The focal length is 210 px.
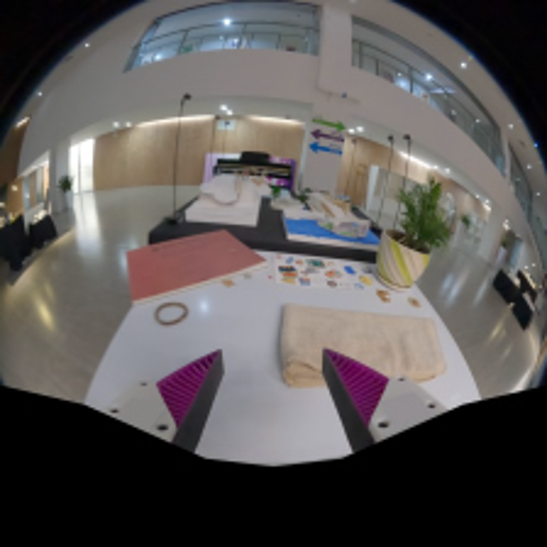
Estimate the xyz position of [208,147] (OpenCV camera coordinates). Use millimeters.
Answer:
(-1654, -3181, 4590)

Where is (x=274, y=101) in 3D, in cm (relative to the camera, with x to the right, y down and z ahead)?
(1.6, -291.8, 275.5)

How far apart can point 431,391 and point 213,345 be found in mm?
440

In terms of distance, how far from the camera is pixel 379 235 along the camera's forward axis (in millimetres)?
1043

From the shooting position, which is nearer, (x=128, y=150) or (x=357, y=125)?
(x=357, y=125)

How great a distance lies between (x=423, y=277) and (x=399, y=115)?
296.0 centimetres

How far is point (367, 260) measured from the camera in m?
0.837

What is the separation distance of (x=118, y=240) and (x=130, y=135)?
4.046 metres

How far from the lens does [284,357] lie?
32.8cm

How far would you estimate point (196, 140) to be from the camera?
173.63 inches

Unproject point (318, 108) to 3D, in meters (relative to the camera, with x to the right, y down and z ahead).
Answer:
(0.726, -2.652, 2.630)

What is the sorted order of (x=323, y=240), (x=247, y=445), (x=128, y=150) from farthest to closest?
(x=128, y=150) → (x=323, y=240) → (x=247, y=445)

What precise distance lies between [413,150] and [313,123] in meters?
2.908

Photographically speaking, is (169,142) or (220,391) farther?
(169,142)

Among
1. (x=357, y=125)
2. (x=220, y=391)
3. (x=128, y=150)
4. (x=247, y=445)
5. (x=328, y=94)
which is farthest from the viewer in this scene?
(x=128, y=150)

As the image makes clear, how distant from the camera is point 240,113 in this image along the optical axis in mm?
3841

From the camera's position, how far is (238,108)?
341.0cm

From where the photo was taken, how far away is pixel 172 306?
0.416 m

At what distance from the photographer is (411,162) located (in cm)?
476.9

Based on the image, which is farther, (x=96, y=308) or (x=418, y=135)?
(x=418, y=135)

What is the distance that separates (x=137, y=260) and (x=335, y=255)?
70.0cm

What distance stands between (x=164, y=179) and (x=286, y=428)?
19.864ft

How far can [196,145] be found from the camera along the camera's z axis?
448.5 cm
